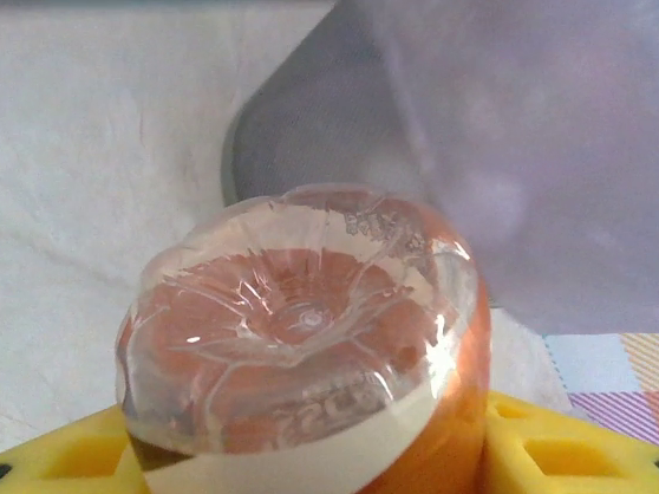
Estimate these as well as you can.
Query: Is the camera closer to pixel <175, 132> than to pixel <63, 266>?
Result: no
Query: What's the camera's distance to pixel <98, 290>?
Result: Its depth is about 0.268 metres.
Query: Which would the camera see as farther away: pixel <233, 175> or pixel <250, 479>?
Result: Looks like pixel <233, 175>.
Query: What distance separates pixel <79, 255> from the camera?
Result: Somewhere near 0.266 metres.
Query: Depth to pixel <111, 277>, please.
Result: About 0.274 metres from the camera.
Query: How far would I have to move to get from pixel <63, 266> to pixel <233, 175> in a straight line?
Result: Straight line: 0.132 metres.
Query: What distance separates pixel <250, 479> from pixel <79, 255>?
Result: About 0.253 metres.
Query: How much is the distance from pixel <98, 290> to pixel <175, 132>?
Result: It comes to 0.122 metres.
